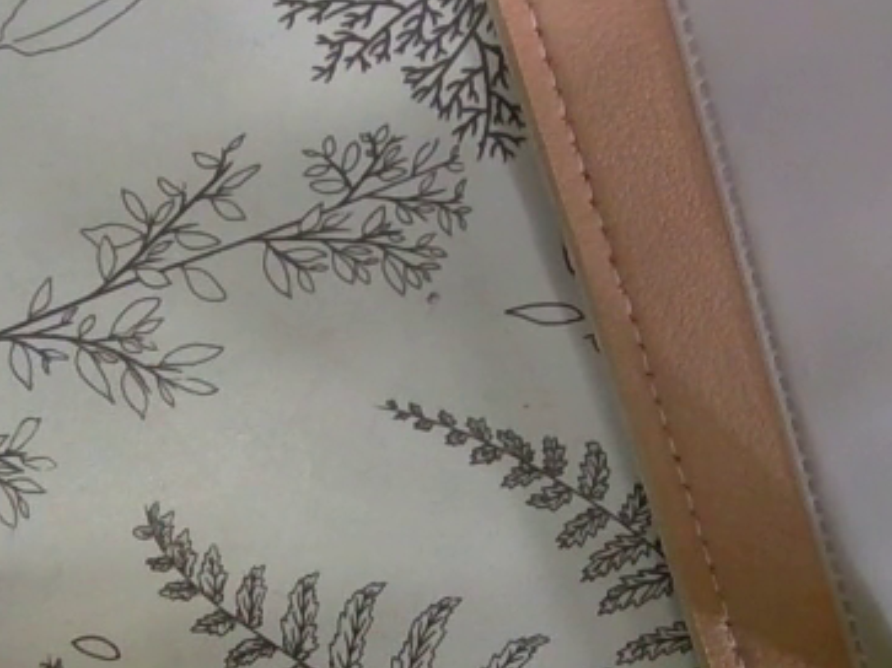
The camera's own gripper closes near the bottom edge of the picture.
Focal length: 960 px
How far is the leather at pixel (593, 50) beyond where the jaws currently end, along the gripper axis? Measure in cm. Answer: 3
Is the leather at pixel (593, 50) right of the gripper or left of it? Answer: right
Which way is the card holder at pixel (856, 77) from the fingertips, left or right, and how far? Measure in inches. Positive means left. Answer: -2
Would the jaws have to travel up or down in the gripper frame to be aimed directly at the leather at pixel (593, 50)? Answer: up
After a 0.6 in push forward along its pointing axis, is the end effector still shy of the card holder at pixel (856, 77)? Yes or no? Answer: Yes.
